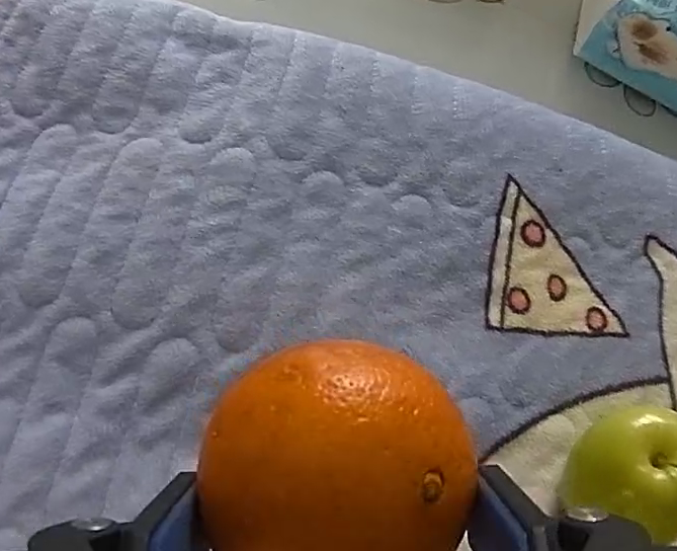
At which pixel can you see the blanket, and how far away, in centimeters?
[92,226], 22.2 centimeters

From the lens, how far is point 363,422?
0.119 metres

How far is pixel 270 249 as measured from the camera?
231 millimetres

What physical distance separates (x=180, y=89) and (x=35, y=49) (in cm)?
5.4

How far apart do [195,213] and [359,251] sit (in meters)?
0.053

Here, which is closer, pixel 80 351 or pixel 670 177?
pixel 80 351

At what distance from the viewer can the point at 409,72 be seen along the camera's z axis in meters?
0.269

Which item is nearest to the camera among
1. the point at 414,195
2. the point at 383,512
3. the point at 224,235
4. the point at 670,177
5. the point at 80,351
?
the point at 383,512

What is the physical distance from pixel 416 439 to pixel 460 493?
1.4 centimetres

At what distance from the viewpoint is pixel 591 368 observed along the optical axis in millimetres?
243

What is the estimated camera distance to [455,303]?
0.241 m

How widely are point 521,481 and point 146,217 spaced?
14.1 cm

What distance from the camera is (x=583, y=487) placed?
7.94 inches

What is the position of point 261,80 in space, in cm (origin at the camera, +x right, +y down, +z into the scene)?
(-2.6, -6.7, 25.3)

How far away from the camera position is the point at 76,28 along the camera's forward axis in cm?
24.6

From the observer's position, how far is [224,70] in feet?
0.833

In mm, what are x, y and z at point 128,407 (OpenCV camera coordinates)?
(-59, 37, 205)

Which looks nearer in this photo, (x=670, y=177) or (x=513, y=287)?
(x=513, y=287)
